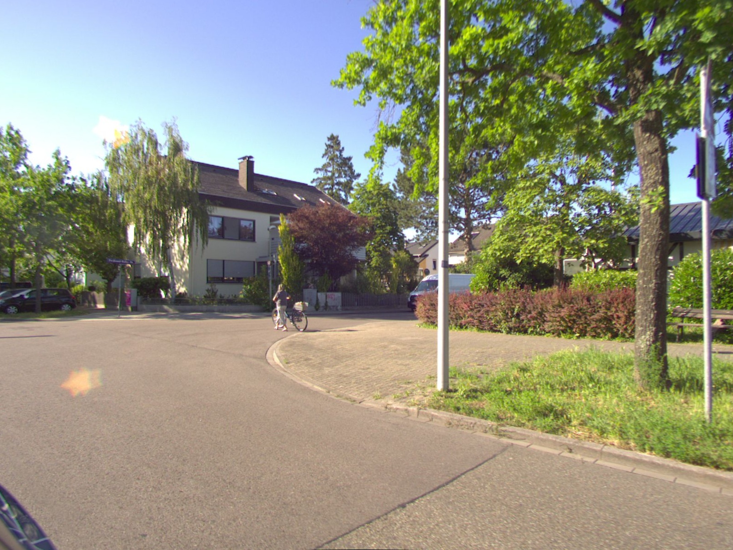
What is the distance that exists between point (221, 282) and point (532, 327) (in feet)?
71.8

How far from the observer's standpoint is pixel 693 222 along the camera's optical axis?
56.1ft

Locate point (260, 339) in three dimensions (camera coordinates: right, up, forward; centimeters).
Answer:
(-324, -190, 1395)

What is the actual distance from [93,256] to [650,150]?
34.4 metres

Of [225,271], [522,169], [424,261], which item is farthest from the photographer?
[424,261]

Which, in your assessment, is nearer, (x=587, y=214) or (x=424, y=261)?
(x=587, y=214)

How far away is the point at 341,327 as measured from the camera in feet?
63.0

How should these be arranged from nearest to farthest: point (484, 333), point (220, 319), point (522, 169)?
point (522, 169)
point (484, 333)
point (220, 319)

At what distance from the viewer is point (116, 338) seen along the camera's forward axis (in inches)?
539

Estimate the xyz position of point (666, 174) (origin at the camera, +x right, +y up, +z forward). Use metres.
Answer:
(3.76, 1.23, 5.75)

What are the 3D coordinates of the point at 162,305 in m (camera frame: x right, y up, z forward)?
(-11.55, -1.64, 25.81)

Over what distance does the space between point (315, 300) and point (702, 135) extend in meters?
23.2

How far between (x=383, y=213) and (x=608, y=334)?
126ft

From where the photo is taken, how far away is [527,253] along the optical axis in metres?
15.1

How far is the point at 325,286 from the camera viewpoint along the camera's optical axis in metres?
28.0

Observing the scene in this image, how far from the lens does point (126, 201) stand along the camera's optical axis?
73.3 feet

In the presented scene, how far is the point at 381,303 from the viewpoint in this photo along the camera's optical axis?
30.7 metres

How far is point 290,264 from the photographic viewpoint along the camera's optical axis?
86.6ft

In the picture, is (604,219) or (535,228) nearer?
(604,219)

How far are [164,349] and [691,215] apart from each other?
19.3m

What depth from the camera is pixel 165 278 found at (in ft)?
99.4

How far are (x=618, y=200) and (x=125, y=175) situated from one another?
80.7 feet

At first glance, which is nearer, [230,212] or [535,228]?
[535,228]
